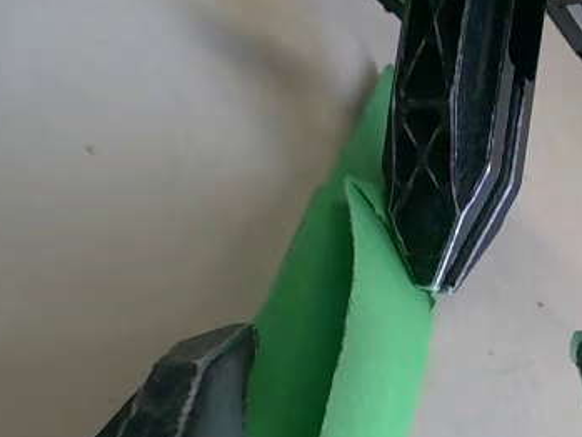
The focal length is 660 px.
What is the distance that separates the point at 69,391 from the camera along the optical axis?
85mm

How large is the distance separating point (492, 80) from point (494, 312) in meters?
0.066

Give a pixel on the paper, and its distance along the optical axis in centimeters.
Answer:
(347,374), 11.2 centimeters

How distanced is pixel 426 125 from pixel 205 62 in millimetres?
47

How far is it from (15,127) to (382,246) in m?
0.073

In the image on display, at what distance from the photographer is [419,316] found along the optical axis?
0.140m

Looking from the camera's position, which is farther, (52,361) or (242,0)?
(242,0)

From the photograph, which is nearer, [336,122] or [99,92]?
[99,92]

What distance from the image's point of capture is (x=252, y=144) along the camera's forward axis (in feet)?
0.445

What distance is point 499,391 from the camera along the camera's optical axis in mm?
153

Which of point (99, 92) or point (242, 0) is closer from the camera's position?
point (99, 92)

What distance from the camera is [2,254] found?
0.093 meters

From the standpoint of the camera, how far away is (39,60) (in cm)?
11.3

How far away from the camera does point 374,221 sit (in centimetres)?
14.2

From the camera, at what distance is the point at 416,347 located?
13.4cm

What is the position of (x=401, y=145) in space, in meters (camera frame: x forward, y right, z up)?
(0.140, 0.024, 0.016)

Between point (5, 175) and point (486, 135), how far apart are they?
0.088 meters

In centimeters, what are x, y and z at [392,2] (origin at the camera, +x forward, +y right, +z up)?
(16.6, 2.6, 5.4)
